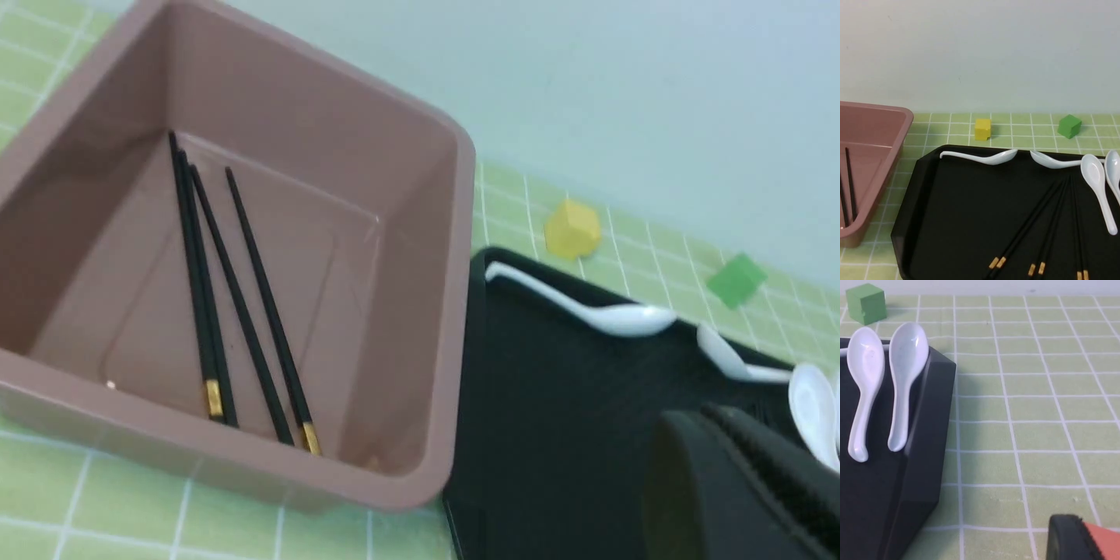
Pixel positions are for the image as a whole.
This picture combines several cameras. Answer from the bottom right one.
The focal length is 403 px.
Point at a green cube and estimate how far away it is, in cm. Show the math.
Pixel: (867, 303)
Opposite edges: (847, 307), (885, 301)
Span in the image = sqrt((885 - 847)^2 + (307 - 301)^2) = 38 px
Real span: about 5.0 cm
Depth = focal length * real span / span in the image = 403 * 5.0 / 38 = 53.0 cm
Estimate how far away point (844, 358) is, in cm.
46.0
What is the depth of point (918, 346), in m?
0.435
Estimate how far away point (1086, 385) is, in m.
0.417
